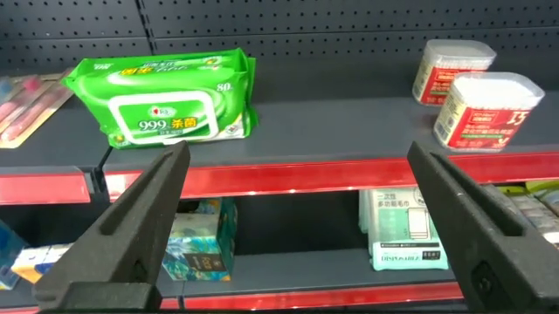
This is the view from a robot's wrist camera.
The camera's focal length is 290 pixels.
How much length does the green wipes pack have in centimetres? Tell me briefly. Roughly 19.0 centimetres.
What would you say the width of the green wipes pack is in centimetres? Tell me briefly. Close to 10.9 centimetres.
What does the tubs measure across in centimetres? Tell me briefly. Close to 9.1 centimetres.
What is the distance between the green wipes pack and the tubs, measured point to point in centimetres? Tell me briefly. About 35.3 centimetres apart.
